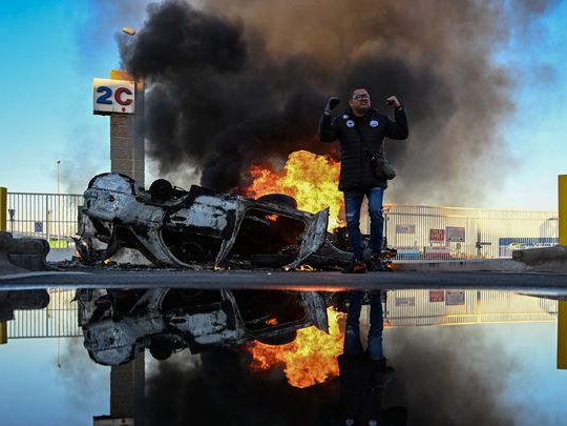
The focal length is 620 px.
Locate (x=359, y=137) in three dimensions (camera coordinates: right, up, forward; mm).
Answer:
(1046, 1039, 8428)

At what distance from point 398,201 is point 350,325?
26.3 metres

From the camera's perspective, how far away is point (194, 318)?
10.2 ft

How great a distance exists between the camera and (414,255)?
2495 cm

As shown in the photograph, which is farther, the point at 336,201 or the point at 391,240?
the point at 391,240

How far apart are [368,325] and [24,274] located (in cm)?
547

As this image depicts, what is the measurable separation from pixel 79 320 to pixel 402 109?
601 cm

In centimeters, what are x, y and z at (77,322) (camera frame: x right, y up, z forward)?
(-102, -54, 313)

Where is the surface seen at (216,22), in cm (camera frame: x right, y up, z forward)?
(-294, 842, 2756)

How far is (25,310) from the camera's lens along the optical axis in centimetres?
367

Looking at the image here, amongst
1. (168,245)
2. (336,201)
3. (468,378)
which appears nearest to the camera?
(468,378)

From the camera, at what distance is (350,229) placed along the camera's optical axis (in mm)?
8592

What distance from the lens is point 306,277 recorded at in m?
7.14

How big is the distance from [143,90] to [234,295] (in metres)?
26.3

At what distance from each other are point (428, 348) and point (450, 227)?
25.0 metres

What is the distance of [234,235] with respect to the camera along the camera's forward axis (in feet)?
30.6

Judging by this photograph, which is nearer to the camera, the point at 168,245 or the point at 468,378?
the point at 468,378

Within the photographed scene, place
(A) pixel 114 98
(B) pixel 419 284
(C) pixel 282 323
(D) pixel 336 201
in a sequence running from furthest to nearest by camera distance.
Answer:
1. (A) pixel 114 98
2. (D) pixel 336 201
3. (B) pixel 419 284
4. (C) pixel 282 323

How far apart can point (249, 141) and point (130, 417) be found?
22840 mm

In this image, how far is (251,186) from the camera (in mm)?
19866

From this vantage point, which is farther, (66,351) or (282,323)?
(282,323)

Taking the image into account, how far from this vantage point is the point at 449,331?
2.63 meters

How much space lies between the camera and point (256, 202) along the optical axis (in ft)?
30.9
